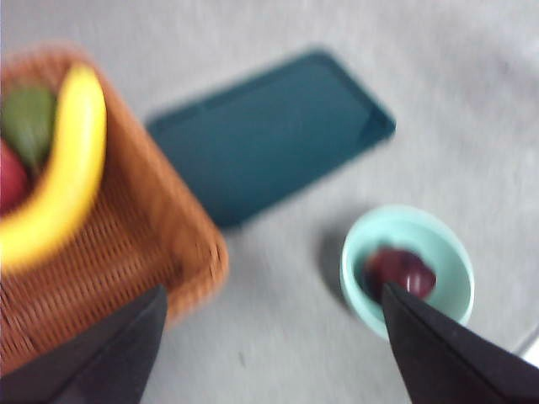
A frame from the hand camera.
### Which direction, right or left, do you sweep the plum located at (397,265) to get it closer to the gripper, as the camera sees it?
left

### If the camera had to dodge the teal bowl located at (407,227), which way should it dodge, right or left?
left

